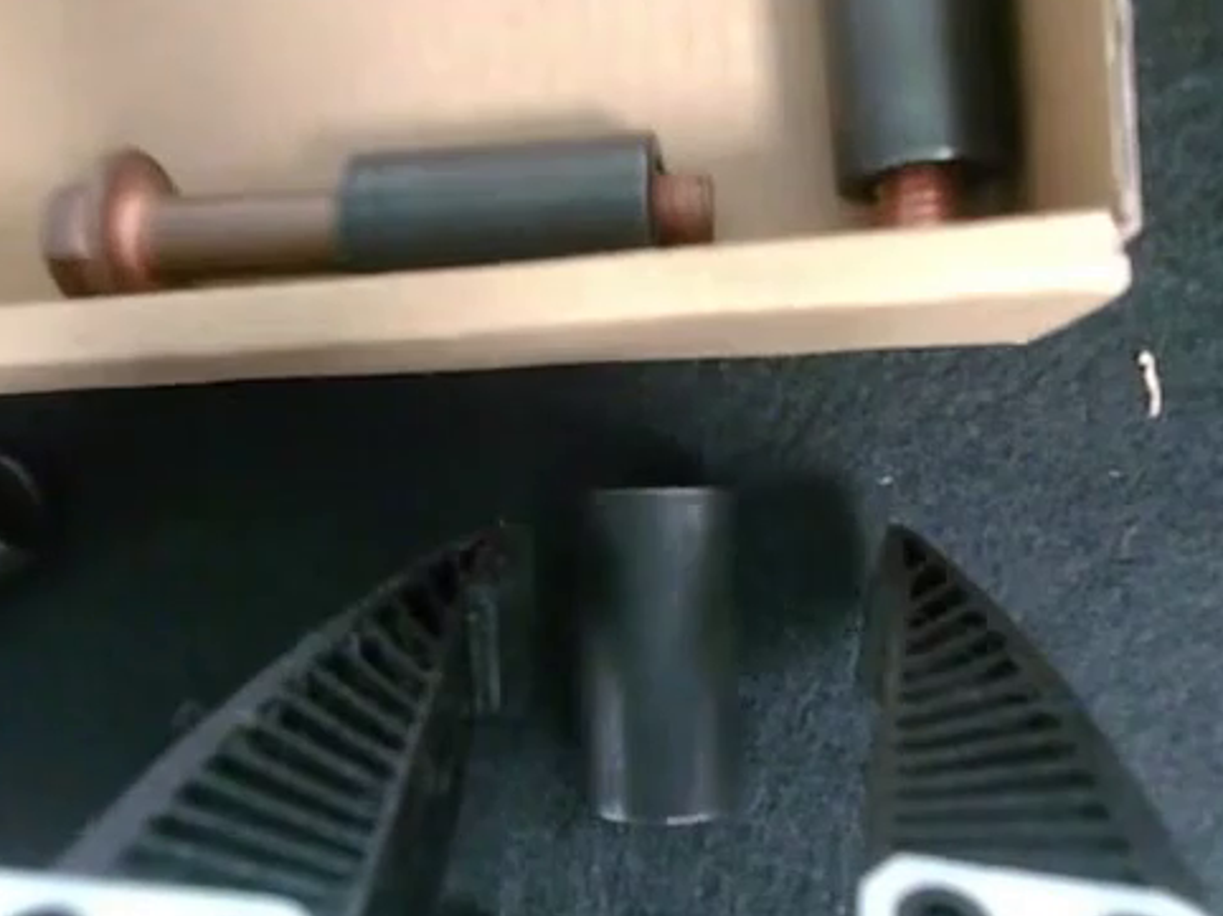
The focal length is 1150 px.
* **Euclidean distance the sleeve near column 658, row 653 to the cardboard box near column 529, row 318 (mm):** 47
* **the sleeve est. width (mm):** 18
* **the sleeve actual length (mm):** 38
